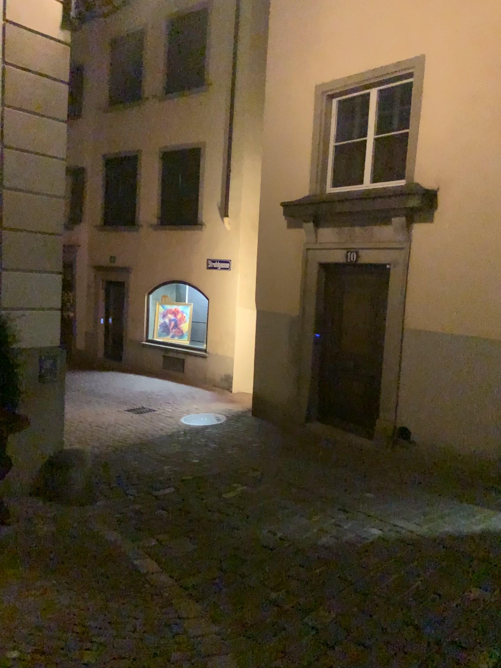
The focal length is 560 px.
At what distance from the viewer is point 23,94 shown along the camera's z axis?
4.44 meters

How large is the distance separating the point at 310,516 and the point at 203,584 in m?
1.40

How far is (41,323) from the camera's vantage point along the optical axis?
4.66 metres

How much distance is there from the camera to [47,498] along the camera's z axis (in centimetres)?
462

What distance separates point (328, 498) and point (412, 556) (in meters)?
1.21

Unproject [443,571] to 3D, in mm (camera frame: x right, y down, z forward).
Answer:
(1273, 1605, 3643)

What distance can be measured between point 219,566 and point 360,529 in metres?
1.25

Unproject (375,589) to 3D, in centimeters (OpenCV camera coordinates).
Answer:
(77, 160, 337)

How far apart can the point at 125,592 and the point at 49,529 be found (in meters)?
1.05

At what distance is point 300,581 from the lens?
345 cm

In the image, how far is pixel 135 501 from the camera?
4746 mm

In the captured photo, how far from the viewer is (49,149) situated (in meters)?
4.58

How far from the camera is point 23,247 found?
4484mm

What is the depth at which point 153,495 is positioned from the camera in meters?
4.88

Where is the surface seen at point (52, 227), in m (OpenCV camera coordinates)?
(-1.64, -0.83, 4.62)

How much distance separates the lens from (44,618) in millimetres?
2807
